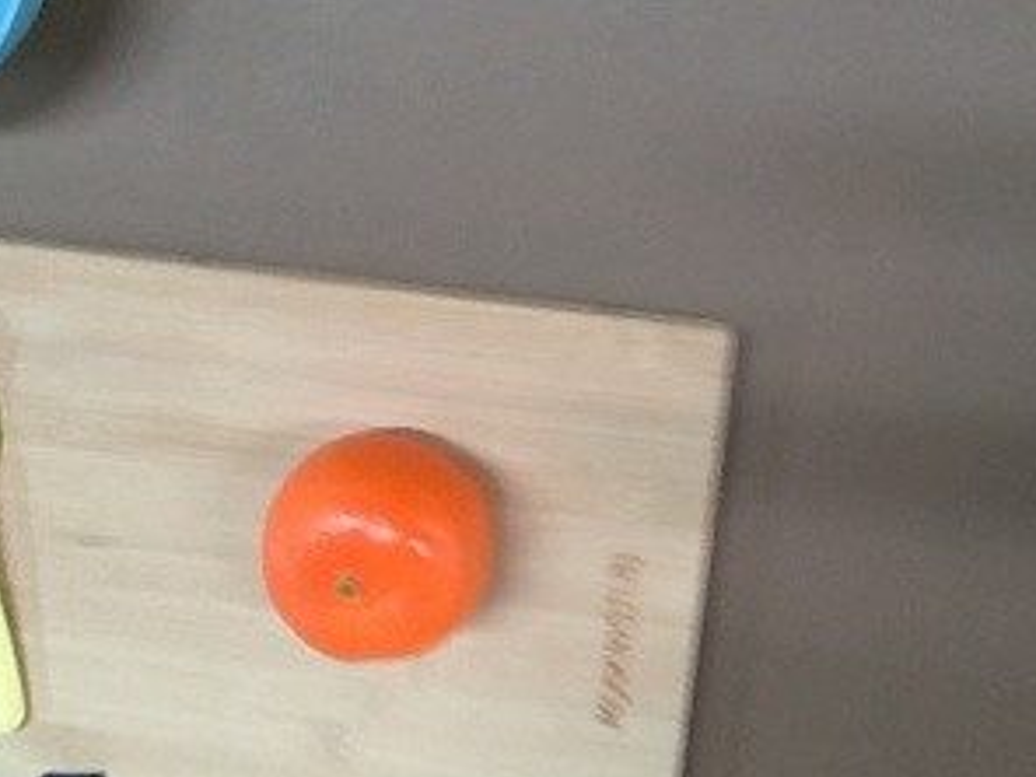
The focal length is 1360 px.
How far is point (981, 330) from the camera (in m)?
0.458
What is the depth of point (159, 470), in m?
0.489
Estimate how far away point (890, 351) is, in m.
0.463
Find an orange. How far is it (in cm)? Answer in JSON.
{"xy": [383, 523], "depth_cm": 42.9}
